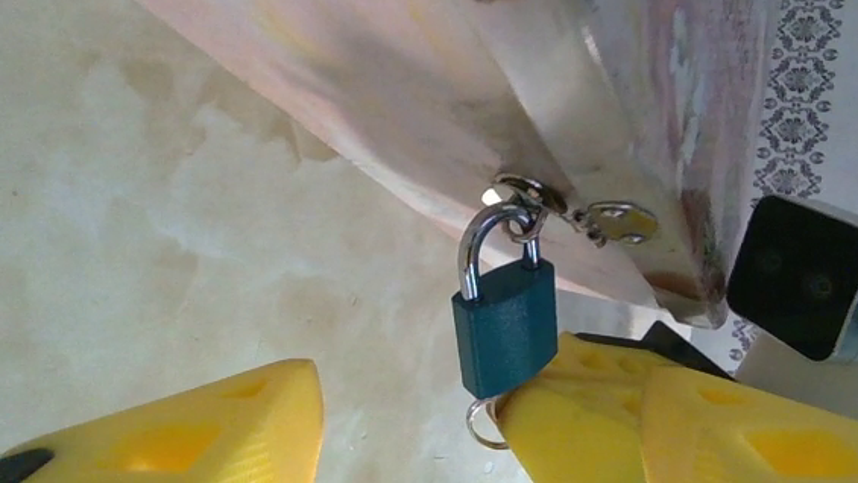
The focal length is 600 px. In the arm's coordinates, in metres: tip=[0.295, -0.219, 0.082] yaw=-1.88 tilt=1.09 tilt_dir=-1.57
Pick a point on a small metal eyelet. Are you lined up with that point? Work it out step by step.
Small metal eyelet: at (524, 190)
Spot straight below the gripper: (200, 308)
Gap right in the picture ≈ 0.044 m
Gap up in the picture ≈ 0.023 m
Picture right, in the arm's axes = (cos(yaw), sin(yaw)) = (cos(-1.88), sin(-1.88)) = (-0.304, -0.953)
Picture up, in the arm's axes = (-sin(yaw), cos(yaw)) = (0.953, -0.304)
Move = gap right × picture right + gap up × picture up = 0.044 × (-0.304, -0.953) + 0.023 × (0.953, -0.304) = (0.009, -0.049) m
Target = tip + move = (0.295, -0.219) + (0.009, -0.049) = (0.304, -0.268) m
Length of the move = √(0.009² + (-0.049)²) = 0.050 m
Lined up (within 0.02 m)? 0.050 ≥ 0.02, so no
